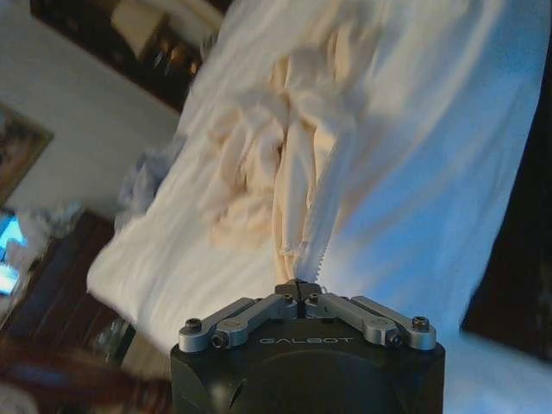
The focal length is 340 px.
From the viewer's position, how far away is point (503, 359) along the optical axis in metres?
0.242

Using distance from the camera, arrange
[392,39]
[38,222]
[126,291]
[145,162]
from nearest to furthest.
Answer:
1. [392,39]
2. [126,291]
3. [145,162]
4. [38,222]

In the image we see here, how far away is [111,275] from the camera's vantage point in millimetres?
1222

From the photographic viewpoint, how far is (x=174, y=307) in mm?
558

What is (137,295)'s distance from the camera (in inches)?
32.39

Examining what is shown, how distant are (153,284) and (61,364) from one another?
0.813 ft

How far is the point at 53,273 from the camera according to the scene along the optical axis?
9.170 ft

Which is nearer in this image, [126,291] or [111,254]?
[126,291]

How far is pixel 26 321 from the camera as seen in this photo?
2654 mm

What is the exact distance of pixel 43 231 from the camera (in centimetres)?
282.2

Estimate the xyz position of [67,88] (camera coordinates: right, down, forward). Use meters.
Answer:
(-2.177, -1.276, 3.487)

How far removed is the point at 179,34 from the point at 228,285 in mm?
3066

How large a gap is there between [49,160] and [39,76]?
2.830 feet

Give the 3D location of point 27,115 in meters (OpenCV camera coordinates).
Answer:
(-2.431, -0.935, 3.263)

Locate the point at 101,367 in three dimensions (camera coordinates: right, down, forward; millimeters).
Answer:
(-392, 348, 748)

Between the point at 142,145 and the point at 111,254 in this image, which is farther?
the point at 142,145

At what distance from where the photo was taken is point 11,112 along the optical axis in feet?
10.485

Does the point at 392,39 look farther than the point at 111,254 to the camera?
No

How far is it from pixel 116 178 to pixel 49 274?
123.0 cm

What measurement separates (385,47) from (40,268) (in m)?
3.180

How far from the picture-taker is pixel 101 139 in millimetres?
3605

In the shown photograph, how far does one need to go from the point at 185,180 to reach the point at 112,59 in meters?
3.450

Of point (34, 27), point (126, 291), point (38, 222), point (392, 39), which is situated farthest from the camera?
point (34, 27)
